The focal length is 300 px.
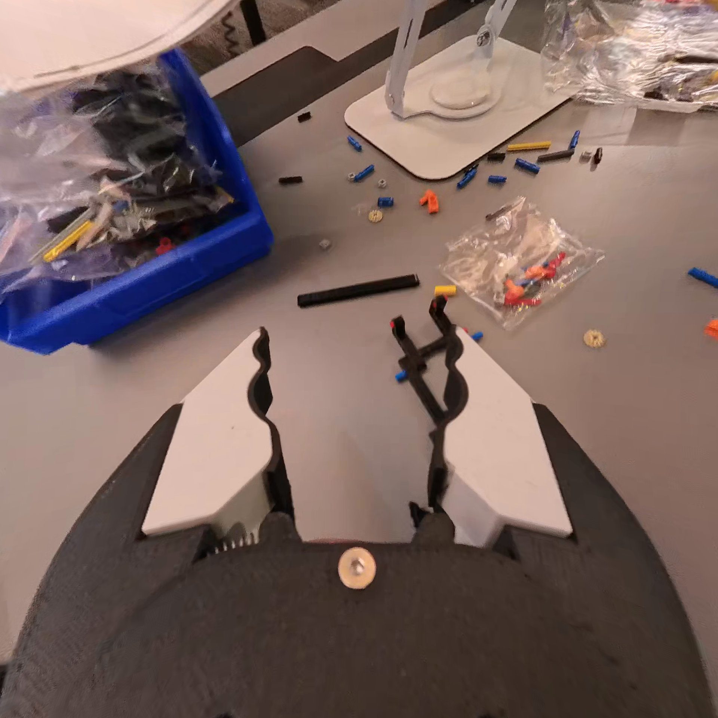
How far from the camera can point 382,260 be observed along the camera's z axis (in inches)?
10.52

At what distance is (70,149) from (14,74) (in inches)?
1.55

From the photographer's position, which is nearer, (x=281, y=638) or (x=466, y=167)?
(x=281, y=638)

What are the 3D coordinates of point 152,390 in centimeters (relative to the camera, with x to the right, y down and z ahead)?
(-16.9, 2.5, 24.5)

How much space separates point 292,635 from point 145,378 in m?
0.268

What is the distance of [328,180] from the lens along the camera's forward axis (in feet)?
1.032

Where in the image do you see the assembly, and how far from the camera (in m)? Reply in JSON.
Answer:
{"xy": [423, 361], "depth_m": 0.220}

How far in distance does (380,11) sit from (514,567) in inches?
26.20

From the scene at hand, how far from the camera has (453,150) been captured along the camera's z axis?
304mm

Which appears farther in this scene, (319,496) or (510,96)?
(510,96)

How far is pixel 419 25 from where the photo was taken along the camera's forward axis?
24.7 centimetres

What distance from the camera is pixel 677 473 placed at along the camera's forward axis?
7.11 inches

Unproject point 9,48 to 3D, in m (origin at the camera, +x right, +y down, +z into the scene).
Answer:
(-0.185, -0.165, 0.159)

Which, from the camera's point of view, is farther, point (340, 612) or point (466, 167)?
point (466, 167)

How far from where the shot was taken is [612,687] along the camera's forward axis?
0.038 metres

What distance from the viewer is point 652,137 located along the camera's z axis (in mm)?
284

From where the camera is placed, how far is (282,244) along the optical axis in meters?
0.289

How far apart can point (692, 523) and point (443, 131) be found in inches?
14.83
